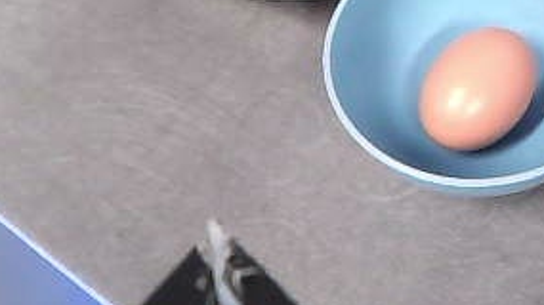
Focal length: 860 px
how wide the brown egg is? around 4.2 centimeters
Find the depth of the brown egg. around 35.5 centimeters
